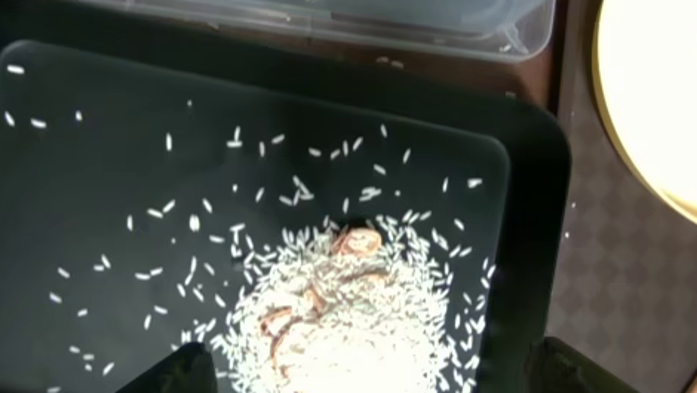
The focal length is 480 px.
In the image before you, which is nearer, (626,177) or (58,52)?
(58,52)

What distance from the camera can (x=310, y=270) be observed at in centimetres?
22.8

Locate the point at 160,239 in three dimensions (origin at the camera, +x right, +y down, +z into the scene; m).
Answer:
(-0.086, 0.020, 0.226)

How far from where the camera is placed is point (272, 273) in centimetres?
22.9

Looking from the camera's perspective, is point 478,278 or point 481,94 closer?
point 481,94

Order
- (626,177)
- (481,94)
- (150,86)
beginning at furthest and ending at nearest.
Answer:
1. (626,177)
2. (150,86)
3. (481,94)

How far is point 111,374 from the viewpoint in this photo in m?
0.222

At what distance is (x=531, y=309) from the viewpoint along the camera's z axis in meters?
0.219

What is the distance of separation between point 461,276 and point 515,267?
0.026 meters

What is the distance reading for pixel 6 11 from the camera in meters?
0.203

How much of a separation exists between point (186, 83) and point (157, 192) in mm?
52

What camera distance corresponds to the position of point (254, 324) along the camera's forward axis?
8.92 inches

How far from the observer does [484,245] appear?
240 mm

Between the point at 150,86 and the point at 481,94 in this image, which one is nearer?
the point at 481,94

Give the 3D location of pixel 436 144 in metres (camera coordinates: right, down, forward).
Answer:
(0.044, -0.026, 0.239)

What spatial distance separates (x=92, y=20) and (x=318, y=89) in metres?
0.097

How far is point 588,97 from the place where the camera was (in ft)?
0.811

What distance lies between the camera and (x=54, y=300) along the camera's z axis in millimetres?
221

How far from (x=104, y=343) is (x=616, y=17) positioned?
29.6 centimetres

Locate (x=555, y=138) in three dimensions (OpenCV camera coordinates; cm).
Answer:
(9.1, -2.6, 20.9)

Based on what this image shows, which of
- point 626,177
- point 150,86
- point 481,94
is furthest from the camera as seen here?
point 626,177

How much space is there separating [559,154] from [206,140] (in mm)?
161

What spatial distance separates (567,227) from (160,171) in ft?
0.665
